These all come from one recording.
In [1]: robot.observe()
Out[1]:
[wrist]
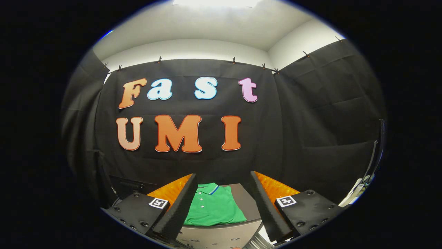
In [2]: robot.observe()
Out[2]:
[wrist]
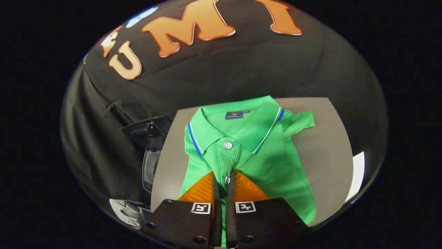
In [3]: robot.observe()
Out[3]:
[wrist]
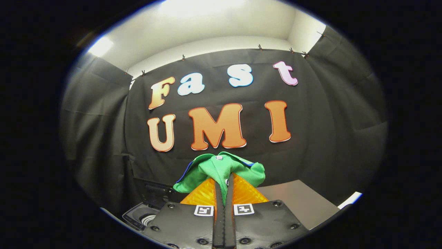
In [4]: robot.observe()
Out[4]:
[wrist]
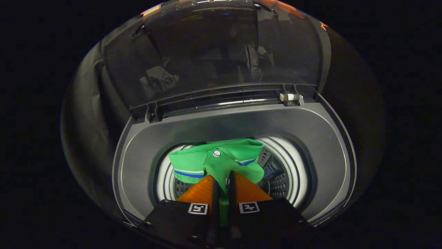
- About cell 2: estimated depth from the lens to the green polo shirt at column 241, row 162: 139 mm
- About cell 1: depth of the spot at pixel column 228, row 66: 1062 mm
